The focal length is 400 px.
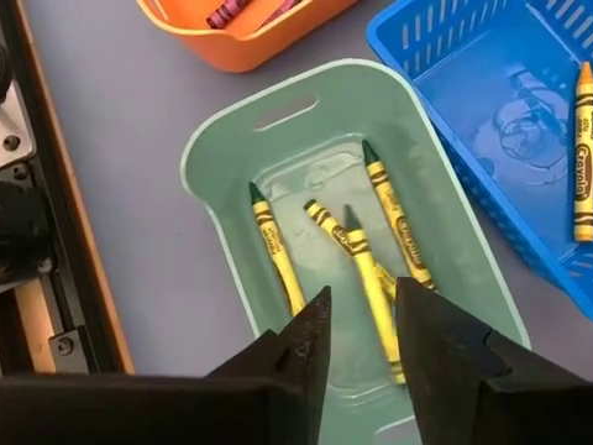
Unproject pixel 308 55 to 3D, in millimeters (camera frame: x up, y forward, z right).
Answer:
(97, 233, 7)

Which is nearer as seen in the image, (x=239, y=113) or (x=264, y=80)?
(x=239, y=113)

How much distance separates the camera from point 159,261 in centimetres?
23.6

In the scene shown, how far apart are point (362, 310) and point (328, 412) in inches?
2.06

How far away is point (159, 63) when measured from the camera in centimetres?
25.0

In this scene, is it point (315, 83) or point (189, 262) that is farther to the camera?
point (189, 262)

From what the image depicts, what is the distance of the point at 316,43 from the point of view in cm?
23.3

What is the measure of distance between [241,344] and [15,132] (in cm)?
17.8

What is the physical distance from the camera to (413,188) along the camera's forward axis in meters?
0.20

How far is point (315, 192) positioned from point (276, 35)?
8.3 centimetres

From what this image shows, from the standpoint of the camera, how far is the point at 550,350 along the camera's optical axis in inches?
7.59

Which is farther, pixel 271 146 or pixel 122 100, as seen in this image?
pixel 122 100

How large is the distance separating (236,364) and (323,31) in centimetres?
21.9

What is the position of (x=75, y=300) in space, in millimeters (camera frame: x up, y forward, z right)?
(-43, 223, -120)

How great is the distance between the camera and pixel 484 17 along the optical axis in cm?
20.6

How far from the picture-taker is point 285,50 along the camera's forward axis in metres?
0.24

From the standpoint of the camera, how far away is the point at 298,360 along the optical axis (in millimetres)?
61

